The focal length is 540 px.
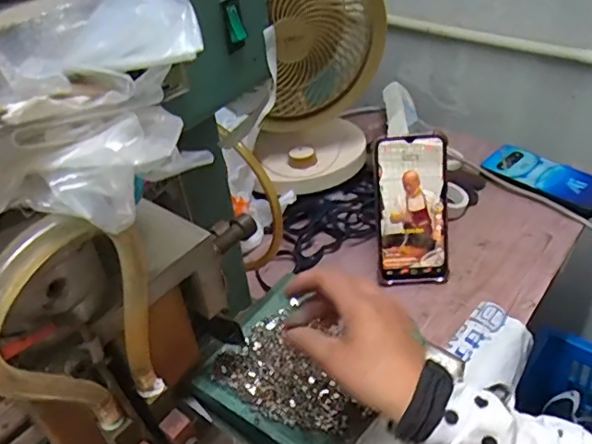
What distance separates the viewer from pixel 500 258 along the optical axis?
64.8cm

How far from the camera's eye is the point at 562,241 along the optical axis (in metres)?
0.657

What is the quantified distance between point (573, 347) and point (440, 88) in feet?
1.761

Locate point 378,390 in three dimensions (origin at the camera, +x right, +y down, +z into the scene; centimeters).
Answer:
(5.3, 10.8, 34.8)

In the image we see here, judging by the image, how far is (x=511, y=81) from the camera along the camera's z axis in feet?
3.145

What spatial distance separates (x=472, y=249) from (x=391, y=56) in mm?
571

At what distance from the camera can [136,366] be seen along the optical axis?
0.213 metres

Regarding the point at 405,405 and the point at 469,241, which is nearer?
the point at 405,405

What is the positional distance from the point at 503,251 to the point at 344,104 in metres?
0.272

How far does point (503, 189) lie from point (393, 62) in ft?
1.531

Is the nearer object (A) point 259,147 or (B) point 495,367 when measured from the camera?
(B) point 495,367

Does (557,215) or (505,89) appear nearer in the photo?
(557,215)

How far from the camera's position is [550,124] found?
955 millimetres

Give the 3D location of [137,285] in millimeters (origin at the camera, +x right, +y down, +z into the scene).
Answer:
(-57, 23, 196)

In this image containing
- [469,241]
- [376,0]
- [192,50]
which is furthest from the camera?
[469,241]

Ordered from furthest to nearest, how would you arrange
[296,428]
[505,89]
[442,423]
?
[505,89] > [296,428] > [442,423]

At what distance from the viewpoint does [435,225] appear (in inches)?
23.81

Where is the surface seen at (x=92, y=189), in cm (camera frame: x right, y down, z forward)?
(-5.2, -0.8, 14.0)

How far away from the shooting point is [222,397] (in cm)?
45.0

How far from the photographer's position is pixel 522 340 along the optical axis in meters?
0.564

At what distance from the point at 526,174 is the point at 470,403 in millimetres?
502

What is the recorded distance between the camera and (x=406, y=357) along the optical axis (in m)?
0.352

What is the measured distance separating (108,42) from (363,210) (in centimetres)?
58.3
